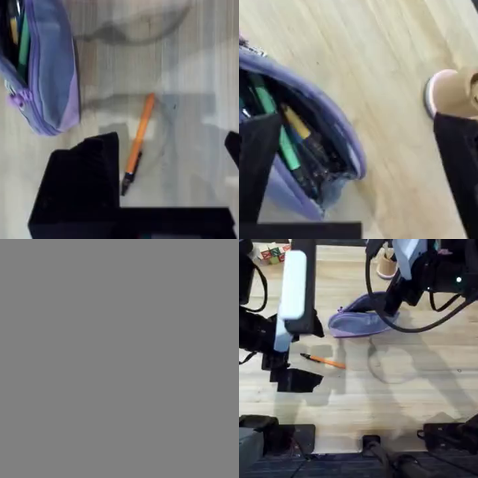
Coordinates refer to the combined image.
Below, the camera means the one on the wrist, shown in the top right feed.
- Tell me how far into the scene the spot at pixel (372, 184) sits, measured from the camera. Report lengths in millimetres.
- 400 mm
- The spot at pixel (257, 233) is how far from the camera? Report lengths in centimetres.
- 9.8 cm
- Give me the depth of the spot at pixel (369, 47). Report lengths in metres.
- 0.425 m
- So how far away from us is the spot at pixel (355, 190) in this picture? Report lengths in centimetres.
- 39.1 cm
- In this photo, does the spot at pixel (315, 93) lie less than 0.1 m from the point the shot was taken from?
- No
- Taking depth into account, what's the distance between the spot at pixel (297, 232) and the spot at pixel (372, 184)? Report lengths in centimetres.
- 30.8 cm
